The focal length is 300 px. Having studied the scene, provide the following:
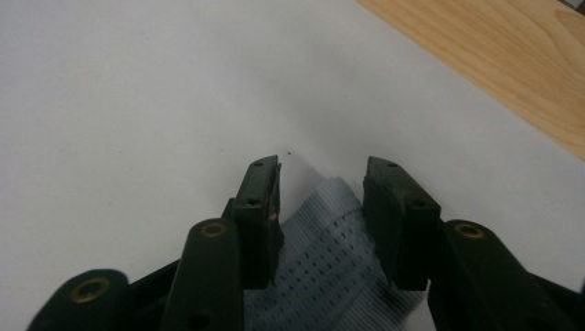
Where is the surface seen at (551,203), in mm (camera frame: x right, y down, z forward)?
(107, 16, 122)

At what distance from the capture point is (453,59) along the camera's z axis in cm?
16.5

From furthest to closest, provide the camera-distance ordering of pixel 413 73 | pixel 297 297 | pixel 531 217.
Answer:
pixel 413 73 > pixel 531 217 > pixel 297 297

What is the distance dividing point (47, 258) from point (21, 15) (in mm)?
129

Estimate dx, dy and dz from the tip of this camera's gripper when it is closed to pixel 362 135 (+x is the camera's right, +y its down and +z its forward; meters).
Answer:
(0.022, -0.020, 0.020)

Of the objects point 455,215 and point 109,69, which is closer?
point 455,215

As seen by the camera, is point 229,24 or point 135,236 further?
point 229,24

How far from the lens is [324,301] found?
0.293ft

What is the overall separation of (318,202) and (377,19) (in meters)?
0.106

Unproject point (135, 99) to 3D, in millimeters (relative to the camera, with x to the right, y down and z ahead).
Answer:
(-74, -31, 141)

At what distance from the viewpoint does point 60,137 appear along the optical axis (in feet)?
0.446

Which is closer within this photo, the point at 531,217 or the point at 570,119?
the point at 531,217

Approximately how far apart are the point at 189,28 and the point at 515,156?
16.4 centimetres

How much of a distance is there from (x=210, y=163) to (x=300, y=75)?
0.193 ft

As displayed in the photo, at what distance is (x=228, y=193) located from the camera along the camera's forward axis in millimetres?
126

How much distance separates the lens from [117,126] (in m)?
0.137

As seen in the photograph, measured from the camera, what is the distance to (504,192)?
124 mm

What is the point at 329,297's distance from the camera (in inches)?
3.52

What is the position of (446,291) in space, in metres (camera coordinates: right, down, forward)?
(0.033, 0.027, 0.064)

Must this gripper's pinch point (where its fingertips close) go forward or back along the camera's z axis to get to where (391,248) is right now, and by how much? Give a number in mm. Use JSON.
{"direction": "back", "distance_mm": 35}

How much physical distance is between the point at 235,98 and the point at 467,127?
0.346ft

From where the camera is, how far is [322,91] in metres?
0.140

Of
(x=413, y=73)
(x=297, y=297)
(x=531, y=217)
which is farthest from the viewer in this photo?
(x=413, y=73)

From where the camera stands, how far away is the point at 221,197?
12.6 cm

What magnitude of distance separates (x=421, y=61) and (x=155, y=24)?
135 mm

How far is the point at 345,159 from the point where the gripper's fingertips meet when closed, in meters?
0.024

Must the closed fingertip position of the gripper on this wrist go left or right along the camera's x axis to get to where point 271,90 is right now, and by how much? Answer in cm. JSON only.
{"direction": "left", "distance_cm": 1.9}
